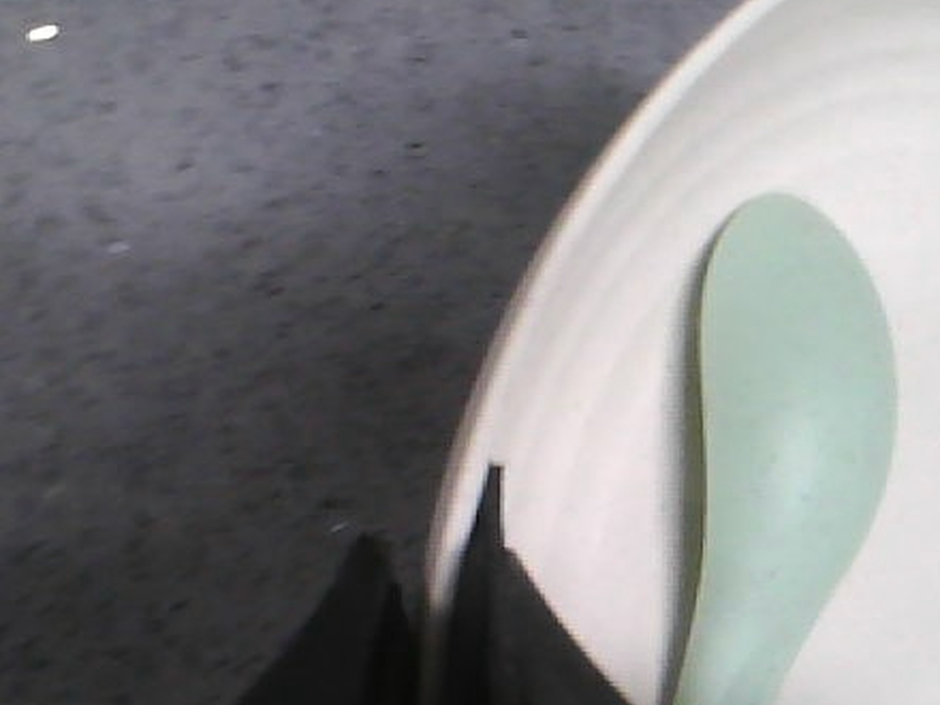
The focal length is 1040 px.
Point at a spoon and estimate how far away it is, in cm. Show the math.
Location: (795, 349)
Edges: (772, 702), (810, 206)
Span in pixels = √((810 - 772)² + (702 - 206)²) = 497 px
Physical span ≈ 8.5 cm
Depth = focal length · physical span / span in pixels = 1040 · 8.5 / 497 = 17.8 cm
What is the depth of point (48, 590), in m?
0.208
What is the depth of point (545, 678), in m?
0.088
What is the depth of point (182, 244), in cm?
23.4
